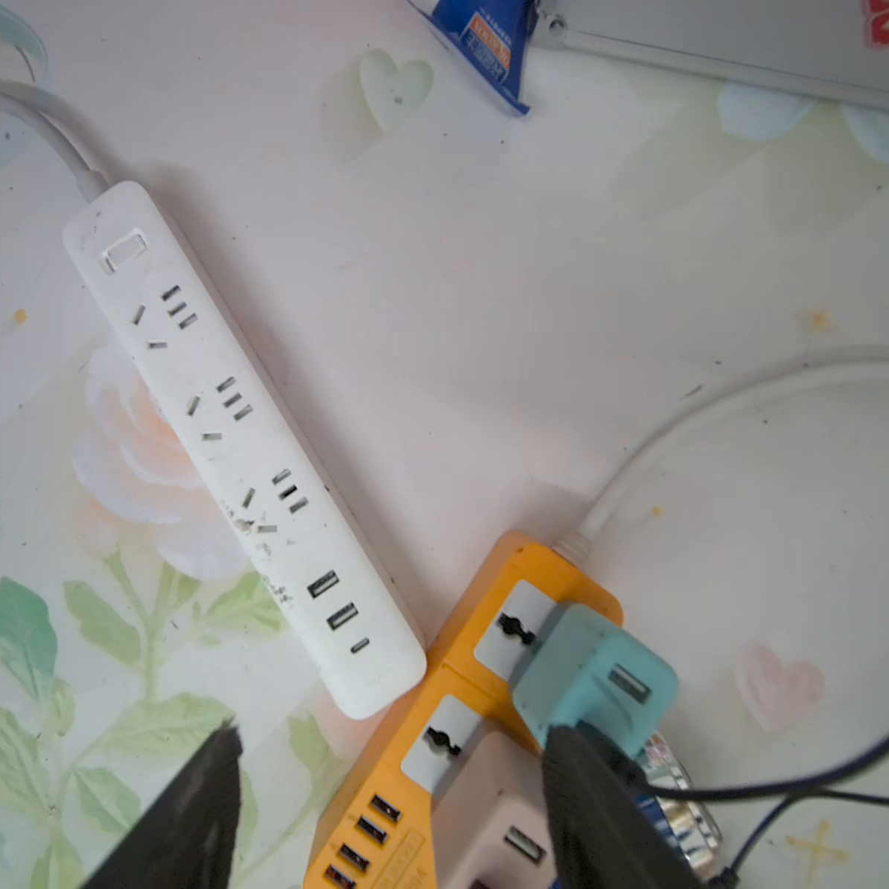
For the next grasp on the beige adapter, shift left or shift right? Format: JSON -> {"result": "right"}
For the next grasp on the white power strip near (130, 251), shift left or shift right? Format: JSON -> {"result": "left"}
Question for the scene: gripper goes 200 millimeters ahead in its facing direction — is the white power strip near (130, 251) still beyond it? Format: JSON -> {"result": false}
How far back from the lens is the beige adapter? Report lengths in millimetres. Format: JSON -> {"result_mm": 148}
